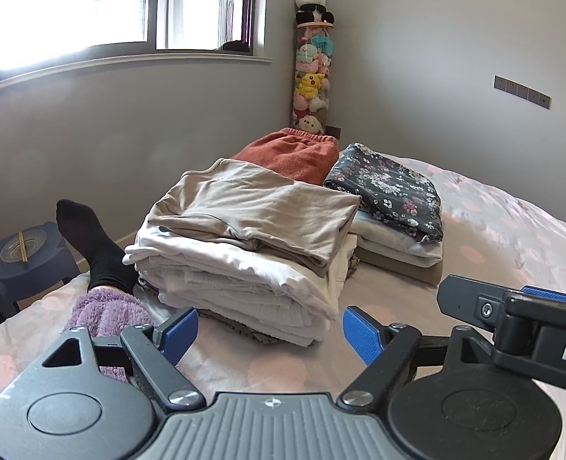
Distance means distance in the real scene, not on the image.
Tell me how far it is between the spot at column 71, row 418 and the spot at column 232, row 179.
Somewhere around 0.455 metres.
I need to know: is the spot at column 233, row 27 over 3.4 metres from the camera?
no
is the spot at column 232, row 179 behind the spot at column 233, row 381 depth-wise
yes
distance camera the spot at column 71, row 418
About 0.040 metres.
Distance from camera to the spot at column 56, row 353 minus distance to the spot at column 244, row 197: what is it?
Just about -0.376 metres.
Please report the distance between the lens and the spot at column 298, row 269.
0.337 metres.
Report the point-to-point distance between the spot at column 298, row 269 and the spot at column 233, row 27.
About 1.920 metres.
